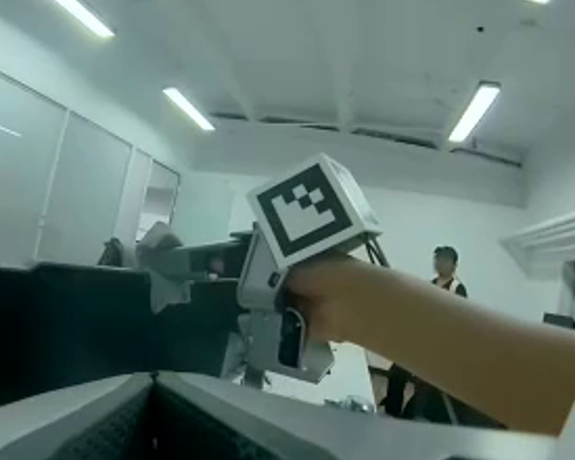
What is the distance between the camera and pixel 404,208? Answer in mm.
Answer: 4943 millimetres
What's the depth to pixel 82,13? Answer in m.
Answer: 1.766 metres
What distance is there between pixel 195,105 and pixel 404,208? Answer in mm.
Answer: 3293 millimetres
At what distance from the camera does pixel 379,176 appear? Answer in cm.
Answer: 504.1 centimetres
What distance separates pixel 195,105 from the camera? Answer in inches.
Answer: 140.5 inches
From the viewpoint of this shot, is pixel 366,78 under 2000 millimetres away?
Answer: No
